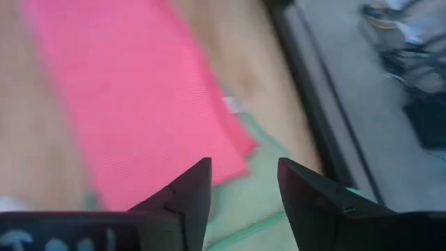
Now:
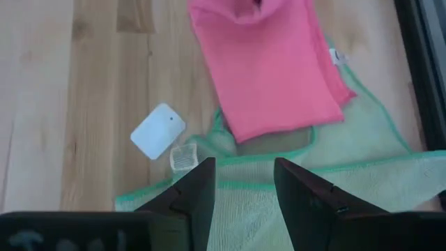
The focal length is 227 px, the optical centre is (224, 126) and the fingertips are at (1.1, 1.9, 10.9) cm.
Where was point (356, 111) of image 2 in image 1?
[261, 161]
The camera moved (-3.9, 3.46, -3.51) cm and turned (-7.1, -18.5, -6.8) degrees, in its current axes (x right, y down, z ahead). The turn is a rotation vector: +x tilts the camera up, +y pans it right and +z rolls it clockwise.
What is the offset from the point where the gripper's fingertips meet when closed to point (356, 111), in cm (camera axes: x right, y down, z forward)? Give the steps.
In image 1: (261, 161)
Lens distortion: small
With the camera's turn undone = (261, 161) rotated by (7.1, 18.5, 6.8) degrees = (339, 144)
Parallax in y = 144 - 111 = 33 px
Pixels from centre = 144 - 126 = 18 px
Depth = (focal length × move down - pixels from centre × move ahead) / parallax = (227 × 3.46 - 18 × (-3.51)) / 33 = (785.42 - (-63.18)) / 33 = 848.6 / 33 = 25.7 cm
Right of the camera ≈ 15.1 cm
Down from the camera ≈ -1.7 cm
Offset = (right, down, depth) - fingertips = (15.1, -1.7, 25.7) - (1.1, 1.9, 10.9) = (14.0, -3.6, 14.8) cm
Would closing now pinch that exact spot? no
